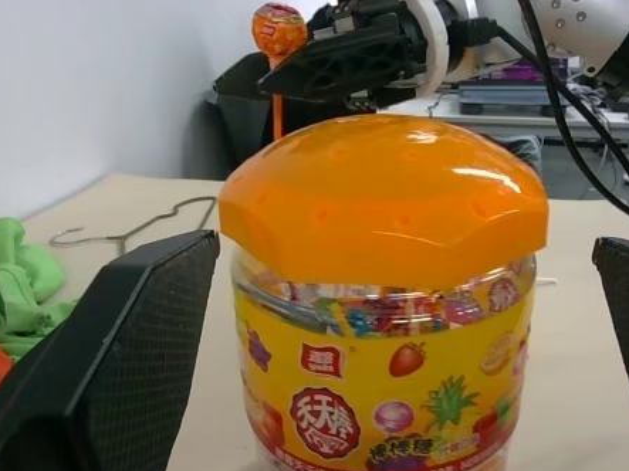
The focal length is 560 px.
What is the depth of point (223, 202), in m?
0.230
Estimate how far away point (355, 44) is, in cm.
25.9
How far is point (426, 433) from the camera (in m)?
0.211
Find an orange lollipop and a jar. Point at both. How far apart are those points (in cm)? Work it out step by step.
Orange lollipop: at (279, 24), depth ~ 25.4 cm
Jar: at (386, 230), depth ~ 19.4 cm
Gap across the image ~ 10.4 cm
Depth gap = 25.4 - 19.4 = 6.0 cm
Total distance = sqrt(gap across the image**2 + depth gap**2) = sqrt(10.4**2 + 6.0**2) = 12.0 cm
